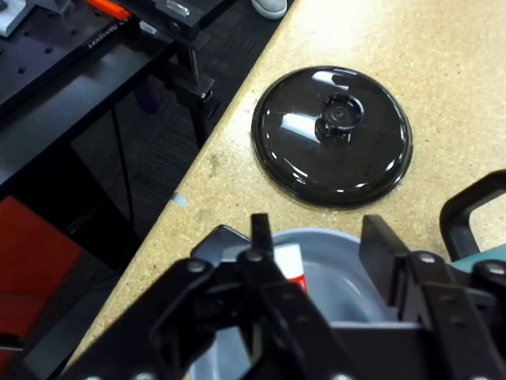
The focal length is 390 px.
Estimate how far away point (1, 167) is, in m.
0.264
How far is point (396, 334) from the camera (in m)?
0.094
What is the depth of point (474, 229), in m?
0.279
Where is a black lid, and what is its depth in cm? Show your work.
Location: (333, 142)
Edge pixels: (251, 137), (412, 137)
Apparent size = 412 - 251 = 161 px
Real size ≈ 12.2 cm
Distance from the camera = focal length · real size / apparent size = 390 · 12.2 / 161 = 29.6 cm
